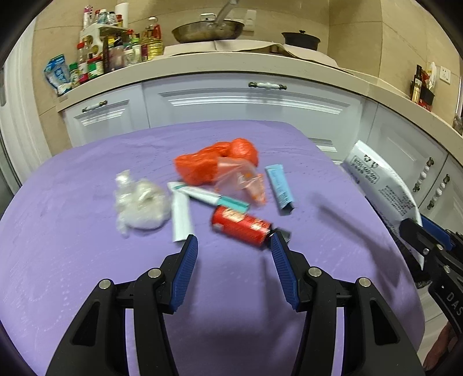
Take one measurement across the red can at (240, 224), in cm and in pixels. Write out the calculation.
Real size ≈ 2.4 cm
Endpoints: (235, 239), (245, 213)
Size in pixels = √((245 - 235)² + (239 - 213)²) = 28 px
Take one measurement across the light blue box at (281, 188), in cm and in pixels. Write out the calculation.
Real size ≈ 2.0 cm
Endpoints: (272, 192), (289, 186)
Size in pixels = √((289 - 272)² + (192 - 186)²) = 18 px
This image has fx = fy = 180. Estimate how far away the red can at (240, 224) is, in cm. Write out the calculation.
Distance from the camera = focal length · real size / size in pixels = 180 · 2.4 / 28 = 15.4 cm
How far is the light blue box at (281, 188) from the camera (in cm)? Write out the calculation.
Distance from the camera = focal length · real size / size in pixels = 180 · 2.0 / 18 = 20.0 cm
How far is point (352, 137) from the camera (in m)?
0.597
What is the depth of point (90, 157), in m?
0.279
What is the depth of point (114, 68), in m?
0.425
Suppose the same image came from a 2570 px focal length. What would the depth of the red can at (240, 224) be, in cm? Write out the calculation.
Distance from the camera = focal length · real size / size in pixels = 2570 · 2.4 / 28 = 220.3 cm
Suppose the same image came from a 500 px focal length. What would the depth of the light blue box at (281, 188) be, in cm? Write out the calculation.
Distance from the camera = focal length · real size / size in pixels = 500 · 2.0 / 18 = 55.6 cm
